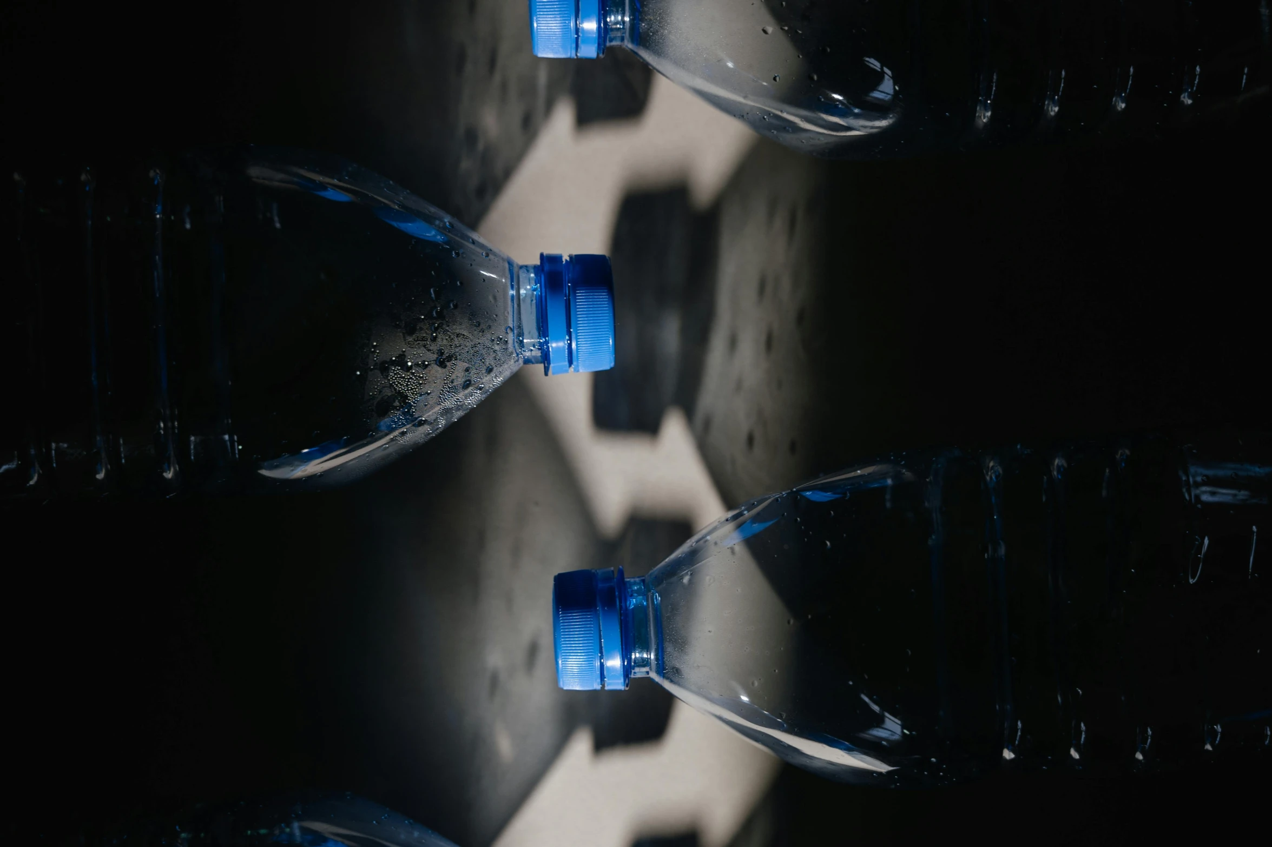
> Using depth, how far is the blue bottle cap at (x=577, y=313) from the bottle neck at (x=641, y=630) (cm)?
8.7 centimetres
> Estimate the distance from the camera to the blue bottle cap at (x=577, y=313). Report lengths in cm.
23.1 centimetres
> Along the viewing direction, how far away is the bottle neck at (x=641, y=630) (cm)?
25.1 centimetres
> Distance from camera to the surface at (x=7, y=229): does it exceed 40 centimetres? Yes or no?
no
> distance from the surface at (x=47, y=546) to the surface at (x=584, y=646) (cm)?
16.0 centimetres
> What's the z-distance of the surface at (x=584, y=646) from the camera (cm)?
23.6 centimetres
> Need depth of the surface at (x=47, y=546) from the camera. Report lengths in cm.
26.8 centimetres
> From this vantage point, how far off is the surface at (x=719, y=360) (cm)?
27.9 centimetres
